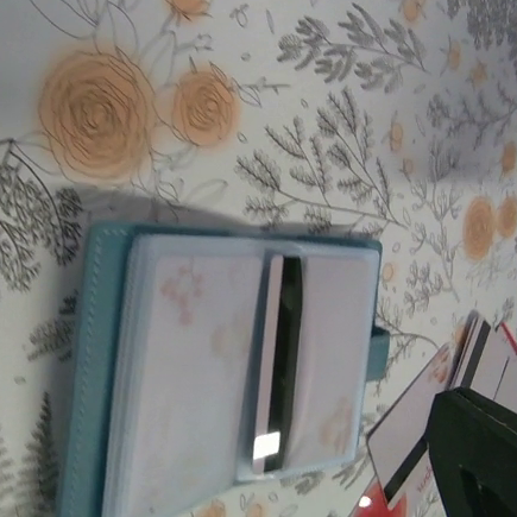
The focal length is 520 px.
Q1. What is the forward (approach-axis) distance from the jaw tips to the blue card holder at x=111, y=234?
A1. about 0.063 m

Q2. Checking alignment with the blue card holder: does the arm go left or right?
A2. left

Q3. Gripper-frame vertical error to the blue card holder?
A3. 0.007 m up

